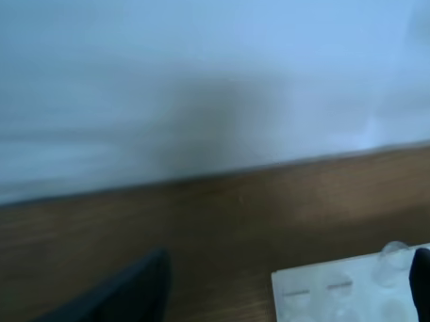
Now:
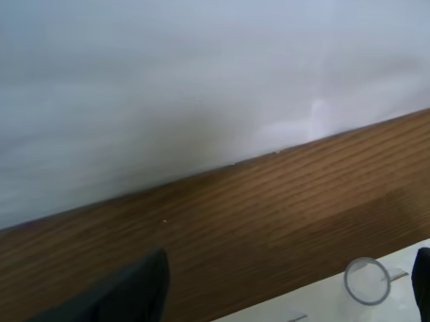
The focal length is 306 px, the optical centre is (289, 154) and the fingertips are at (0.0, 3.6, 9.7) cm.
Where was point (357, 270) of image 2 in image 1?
[390, 251]
